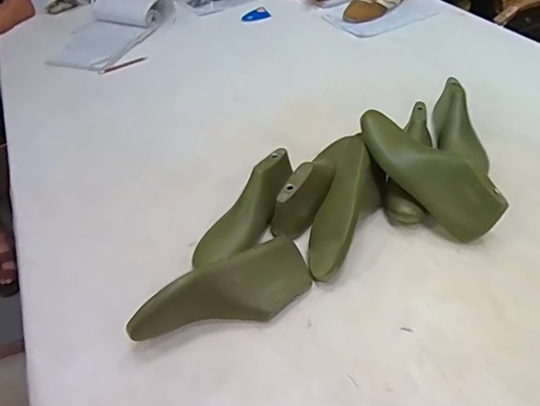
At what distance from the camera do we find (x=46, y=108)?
3.346ft

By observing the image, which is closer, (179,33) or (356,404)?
(356,404)

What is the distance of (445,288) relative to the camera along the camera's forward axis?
2.226 ft

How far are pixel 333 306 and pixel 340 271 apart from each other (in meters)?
0.064

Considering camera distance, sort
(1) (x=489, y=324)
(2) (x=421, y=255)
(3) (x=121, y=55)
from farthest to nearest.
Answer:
(3) (x=121, y=55), (2) (x=421, y=255), (1) (x=489, y=324)

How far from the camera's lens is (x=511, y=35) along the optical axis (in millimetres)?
1212

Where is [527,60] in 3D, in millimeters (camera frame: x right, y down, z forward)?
(649, -358, 1129)

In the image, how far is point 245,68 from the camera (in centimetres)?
136.9

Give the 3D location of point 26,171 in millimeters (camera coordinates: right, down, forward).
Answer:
(-503, -65, 928)

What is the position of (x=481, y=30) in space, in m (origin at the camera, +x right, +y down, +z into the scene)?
(0.591, -0.480, 1.253)

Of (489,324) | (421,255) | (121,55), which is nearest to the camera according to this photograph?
(489,324)

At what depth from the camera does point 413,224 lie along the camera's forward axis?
76.9cm

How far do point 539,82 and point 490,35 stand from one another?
23.4cm

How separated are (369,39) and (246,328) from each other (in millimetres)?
1012

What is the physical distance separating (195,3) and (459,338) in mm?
1395

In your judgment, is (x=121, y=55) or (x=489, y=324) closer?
(x=489, y=324)

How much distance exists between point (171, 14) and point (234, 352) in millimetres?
1239

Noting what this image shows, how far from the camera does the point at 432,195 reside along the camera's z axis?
734 mm

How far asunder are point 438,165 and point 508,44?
68.7cm

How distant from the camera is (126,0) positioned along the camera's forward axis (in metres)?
1.573

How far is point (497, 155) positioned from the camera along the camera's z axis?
3.039 ft

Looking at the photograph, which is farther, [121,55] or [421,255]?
[121,55]

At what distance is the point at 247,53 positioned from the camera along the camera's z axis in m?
1.407
